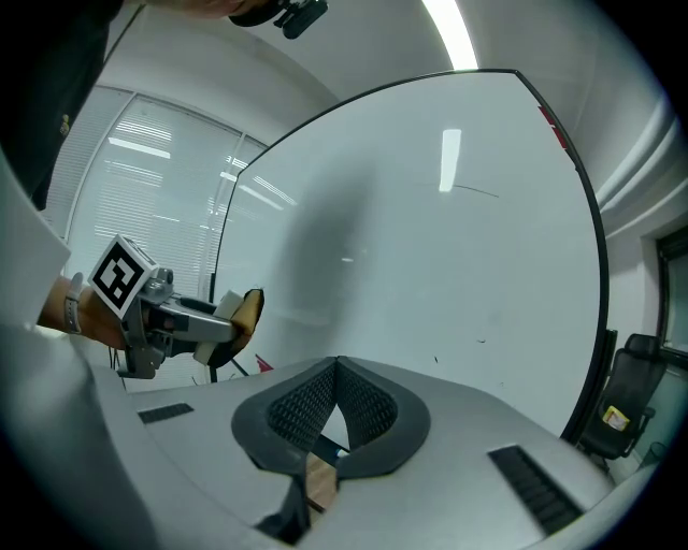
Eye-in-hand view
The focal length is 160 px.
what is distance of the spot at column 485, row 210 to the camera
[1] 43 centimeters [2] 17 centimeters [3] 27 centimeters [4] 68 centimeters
[2] 17 centimeters
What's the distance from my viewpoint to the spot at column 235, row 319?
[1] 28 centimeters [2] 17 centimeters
[2] 17 centimeters
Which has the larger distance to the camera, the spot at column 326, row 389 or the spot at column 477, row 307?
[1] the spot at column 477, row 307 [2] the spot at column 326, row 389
[1] the spot at column 477, row 307
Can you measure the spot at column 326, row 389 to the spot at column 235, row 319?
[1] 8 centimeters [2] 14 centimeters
[2] 14 centimeters
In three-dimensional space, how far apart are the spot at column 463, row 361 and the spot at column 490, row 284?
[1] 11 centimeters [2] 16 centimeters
[1] 11 centimeters
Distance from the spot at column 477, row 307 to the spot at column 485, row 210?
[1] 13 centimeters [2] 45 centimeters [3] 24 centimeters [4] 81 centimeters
[1] 13 centimeters
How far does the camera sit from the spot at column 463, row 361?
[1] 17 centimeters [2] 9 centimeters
[1] 17 centimeters
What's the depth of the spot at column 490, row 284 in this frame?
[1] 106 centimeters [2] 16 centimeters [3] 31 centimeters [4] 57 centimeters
[2] 16 centimeters
